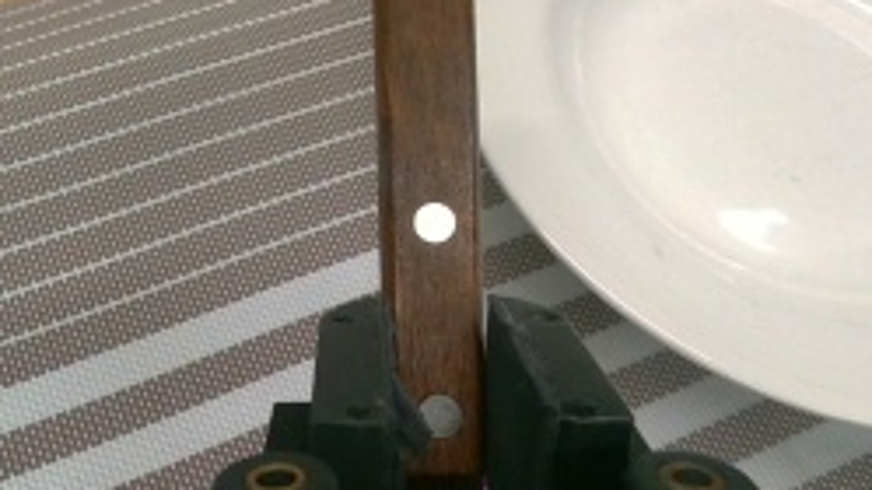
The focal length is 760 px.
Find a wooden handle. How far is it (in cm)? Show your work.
Location: (439, 106)
Opposite edges: (379, 207), (477, 204)
Size in pixels = sqrt((477 - 379)^2 + (207 - 204)^2) = 98 px
Physical size ≈ 1.3 cm
Depth = focal length * physical size / size in pixels = 760 * 1.3 / 98 = 10.1 cm
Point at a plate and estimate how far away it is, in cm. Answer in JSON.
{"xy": [789, 110], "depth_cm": 22.8}
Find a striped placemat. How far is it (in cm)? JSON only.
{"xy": [131, 134], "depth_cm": 21.9}
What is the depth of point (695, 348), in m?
0.166
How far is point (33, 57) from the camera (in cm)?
23.4
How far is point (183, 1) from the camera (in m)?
0.244
